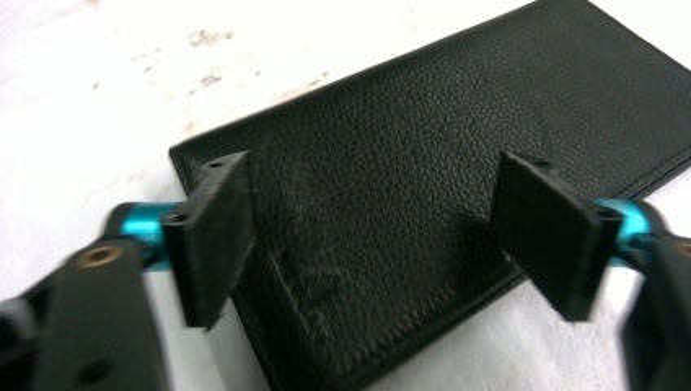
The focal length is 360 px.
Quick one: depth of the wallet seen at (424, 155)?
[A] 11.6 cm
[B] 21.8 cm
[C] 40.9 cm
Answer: A
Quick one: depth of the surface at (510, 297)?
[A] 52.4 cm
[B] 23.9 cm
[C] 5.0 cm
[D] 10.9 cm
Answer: D
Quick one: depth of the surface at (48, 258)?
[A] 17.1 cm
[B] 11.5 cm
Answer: B
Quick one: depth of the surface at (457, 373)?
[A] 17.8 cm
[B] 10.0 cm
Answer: B
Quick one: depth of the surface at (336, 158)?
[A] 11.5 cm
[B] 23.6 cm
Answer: A
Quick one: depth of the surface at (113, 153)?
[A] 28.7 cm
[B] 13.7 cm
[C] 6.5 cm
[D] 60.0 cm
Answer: B
